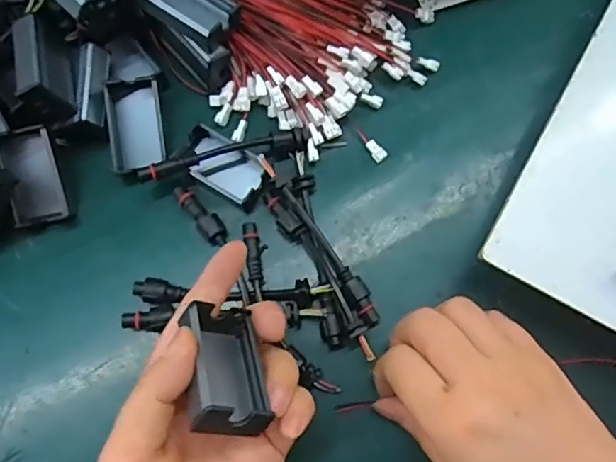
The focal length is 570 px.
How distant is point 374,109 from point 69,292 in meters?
0.204

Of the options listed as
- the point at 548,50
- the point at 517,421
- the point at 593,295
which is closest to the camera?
the point at 517,421

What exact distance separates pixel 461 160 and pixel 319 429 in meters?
0.171

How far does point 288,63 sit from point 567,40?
17.6cm

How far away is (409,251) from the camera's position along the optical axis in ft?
1.044

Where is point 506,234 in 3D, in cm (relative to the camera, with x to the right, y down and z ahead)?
(9.9, 0.2, 28.3)

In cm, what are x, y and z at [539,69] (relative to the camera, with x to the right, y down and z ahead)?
(14.1, -9.8, 34.4)

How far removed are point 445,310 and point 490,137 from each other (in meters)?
0.120

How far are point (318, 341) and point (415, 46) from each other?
0.188m

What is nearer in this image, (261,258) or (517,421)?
(517,421)

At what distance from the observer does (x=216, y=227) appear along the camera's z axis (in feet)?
1.022

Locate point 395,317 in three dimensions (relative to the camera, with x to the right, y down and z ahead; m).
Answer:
(0.048, 0.048, 0.309)

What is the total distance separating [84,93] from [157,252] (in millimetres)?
97

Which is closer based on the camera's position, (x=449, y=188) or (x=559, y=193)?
(x=559, y=193)

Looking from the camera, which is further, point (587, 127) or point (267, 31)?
point (267, 31)

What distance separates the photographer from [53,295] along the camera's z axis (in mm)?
314

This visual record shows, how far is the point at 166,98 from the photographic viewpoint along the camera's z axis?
345 mm

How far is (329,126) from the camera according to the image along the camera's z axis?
0.325 m

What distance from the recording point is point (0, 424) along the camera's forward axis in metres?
0.298

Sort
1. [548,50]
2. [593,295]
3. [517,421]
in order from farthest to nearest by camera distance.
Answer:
[548,50] > [593,295] > [517,421]

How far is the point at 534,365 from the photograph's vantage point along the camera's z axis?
0.836 feet

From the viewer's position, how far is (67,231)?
32.6 cm

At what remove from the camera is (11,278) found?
0.315m
